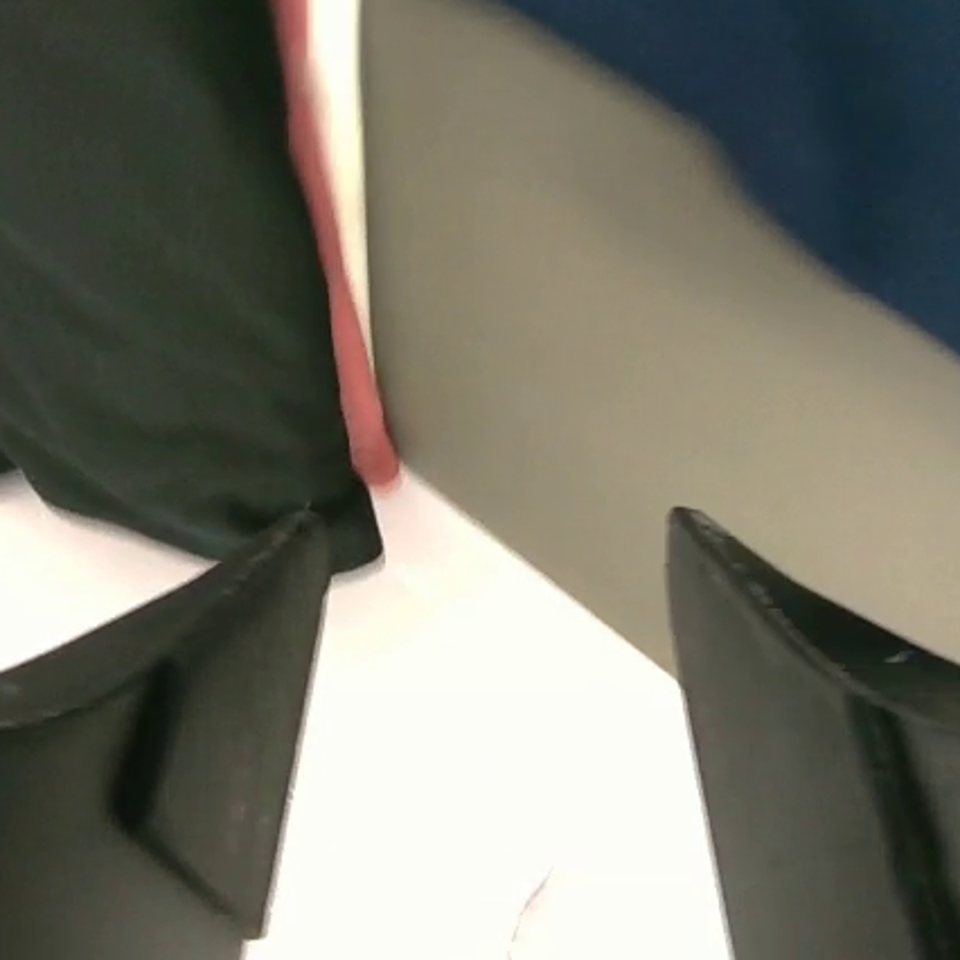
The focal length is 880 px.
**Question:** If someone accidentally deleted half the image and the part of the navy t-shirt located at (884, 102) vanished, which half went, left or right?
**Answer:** Right.

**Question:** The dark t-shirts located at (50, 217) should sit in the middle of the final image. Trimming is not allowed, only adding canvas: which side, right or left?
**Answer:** Left.

